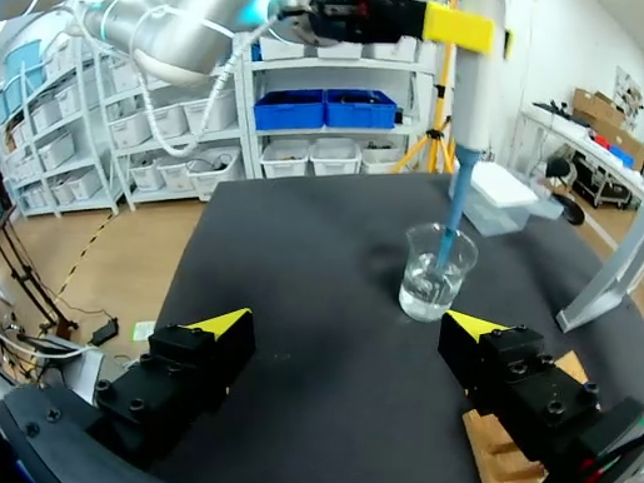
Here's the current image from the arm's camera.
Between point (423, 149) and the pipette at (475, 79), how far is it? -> The pipette at (475, 79) and point (423, 149) sit about 1.717 m from each other.
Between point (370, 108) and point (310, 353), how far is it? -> Point (310, 353) and point (370, 108) sit about 1.440 m from each other.
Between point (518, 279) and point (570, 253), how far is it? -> Point (570, 253) and point (518, 279) sit about 0.162 m from each other.
